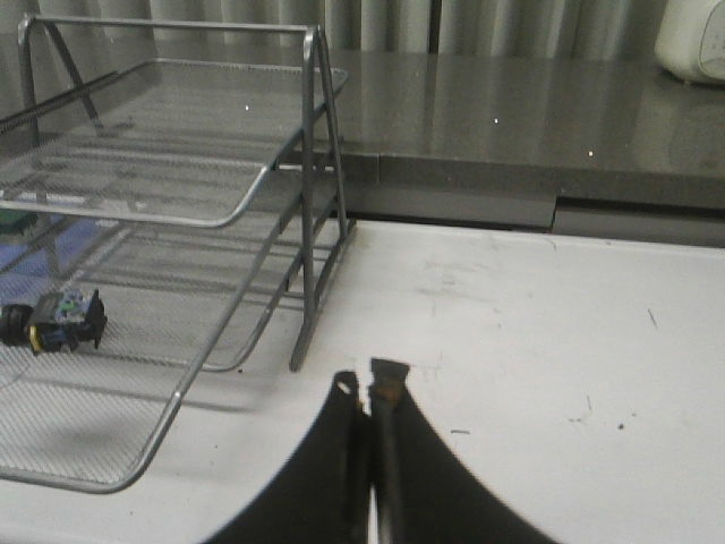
In three-dimensional space, how far apart are pixel (642, 41) and pixel (717, 372)?
=> approximately 90.3 cm
How far is pixel (467, 346) from where the picture was taken?
=> approximately 53.5 cm
So how far away from us is pixel (717, 372) in this picture?
=> approximately 50.7 cm
